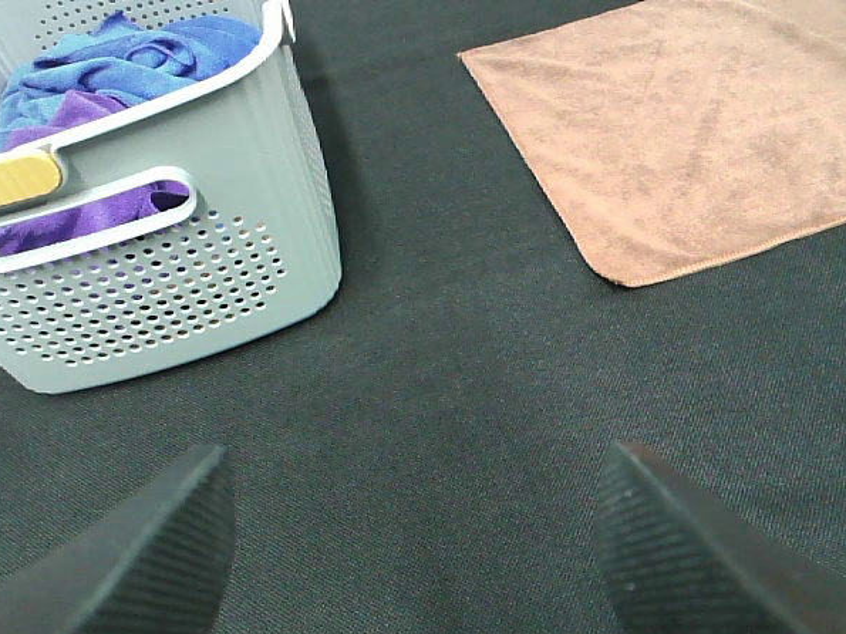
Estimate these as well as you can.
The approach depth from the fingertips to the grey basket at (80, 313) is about 0.284m.
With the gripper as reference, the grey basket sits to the left.
